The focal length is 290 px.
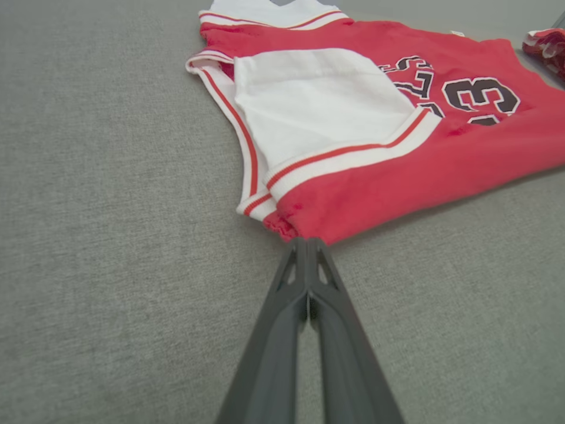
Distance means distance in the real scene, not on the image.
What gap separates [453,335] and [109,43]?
0.316 metres

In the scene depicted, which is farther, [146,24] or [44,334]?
[146,24]

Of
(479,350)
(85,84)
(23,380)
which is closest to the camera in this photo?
(23,380)

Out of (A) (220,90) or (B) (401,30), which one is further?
(B) (401,30)

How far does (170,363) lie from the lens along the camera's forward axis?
0.124m

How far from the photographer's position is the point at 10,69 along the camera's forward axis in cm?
20.5

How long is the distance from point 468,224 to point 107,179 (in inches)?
8.83

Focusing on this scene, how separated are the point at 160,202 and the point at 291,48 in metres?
0.176

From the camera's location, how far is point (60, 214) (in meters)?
0.150

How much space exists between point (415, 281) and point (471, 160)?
10.0cm

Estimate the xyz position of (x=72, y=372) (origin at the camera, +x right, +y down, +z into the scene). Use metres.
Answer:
(-0.083, 0.064, 0.118)

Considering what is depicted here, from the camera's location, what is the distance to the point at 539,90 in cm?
30.0

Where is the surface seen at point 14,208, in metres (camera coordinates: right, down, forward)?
(-0.129, -0.002, 0.149)

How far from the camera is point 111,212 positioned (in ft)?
0.504

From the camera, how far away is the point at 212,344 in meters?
0.129

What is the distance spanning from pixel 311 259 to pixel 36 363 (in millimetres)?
119

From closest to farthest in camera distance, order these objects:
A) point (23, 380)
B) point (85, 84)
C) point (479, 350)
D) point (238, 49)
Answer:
point (23, 380), point (479, 350), point (85, 84), point (238, 49)

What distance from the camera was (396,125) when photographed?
0.665ft

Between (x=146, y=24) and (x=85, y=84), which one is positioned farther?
(x=146, y=24)

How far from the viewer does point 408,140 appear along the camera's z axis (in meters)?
0.190

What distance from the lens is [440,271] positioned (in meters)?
0.166

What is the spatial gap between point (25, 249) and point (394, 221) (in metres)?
0.192

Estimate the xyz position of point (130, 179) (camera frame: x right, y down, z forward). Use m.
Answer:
(-0.081, -0.017, 0.165)
